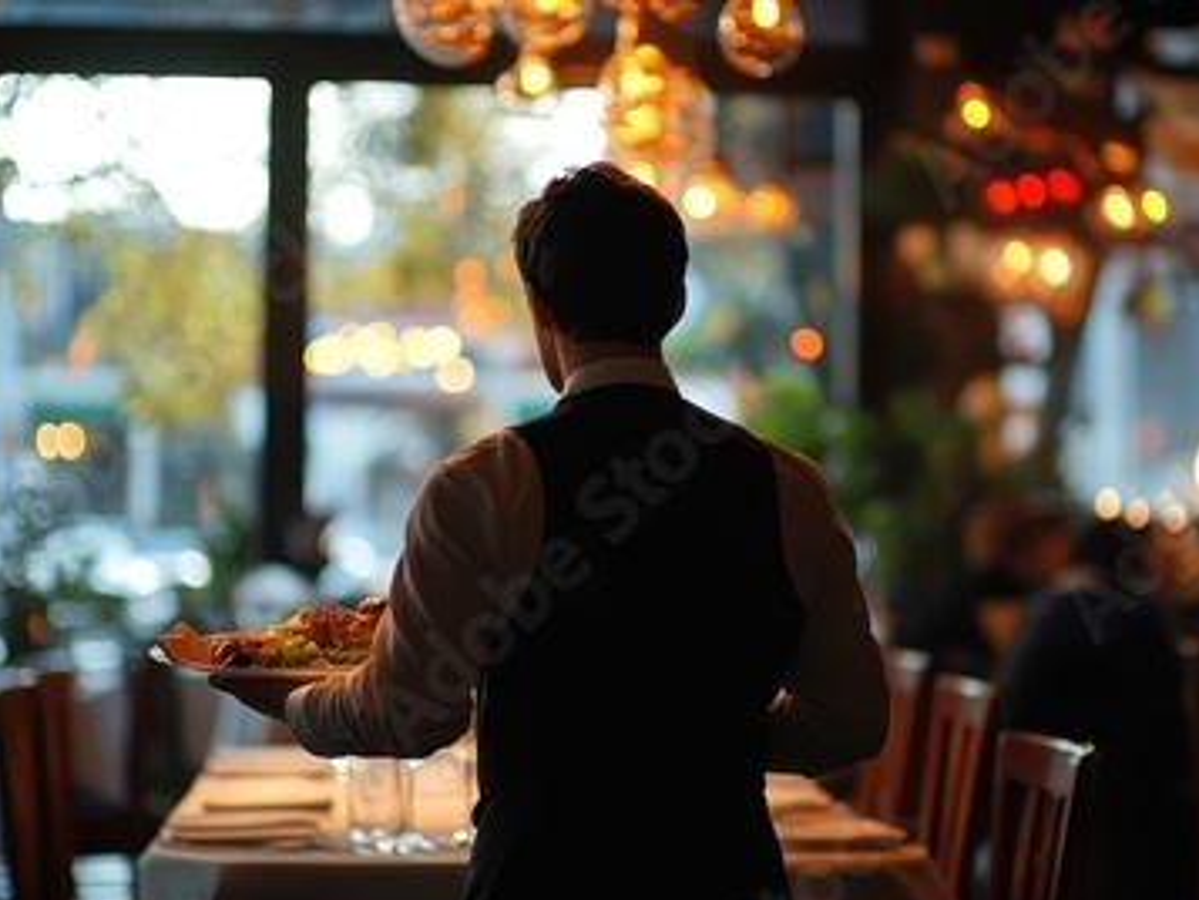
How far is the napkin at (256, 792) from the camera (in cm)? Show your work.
Edges: (197, 794), (333, 794)
Real span ≈ 24.1 cm
Span in pixels = 333 - 197 = 136 px
Focal length ≈ 2580 px
Distance from the camera = focal length × real span / span in pixels = 2580 × 24.1 / 136 = 457.2 cm
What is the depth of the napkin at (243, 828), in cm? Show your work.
Edges: (162, 828), (323, 828)
Real span ≈ 24.0 cm
Span in pixels = 323 - 162 = 161 px
Distance from the camera = focal length × real span / span in pixels = 2580 × 24.0 / 161 = 384.6 cm
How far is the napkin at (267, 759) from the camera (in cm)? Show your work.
Edges: (207, 759), (330, 762)
Real span ≈ 24.9 cm
Span in pixels = √((330 - 207)² + (762 - 759)²) = 123 px
Distance from the camera = focal length × real span / span in pixels = 2580 × 24.9 / 123 = 522.3 cm
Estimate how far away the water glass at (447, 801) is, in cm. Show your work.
Edges: (457, 744), (459, 847)
Real span ≈ 17.6 cm
Span in pixels = √((459 - 457)² + (847 - 744)²) = 103 px
Distance from the camera = focal length × real span / span in pixels = 2580 × 17.6 / 103 = 440.9 cm
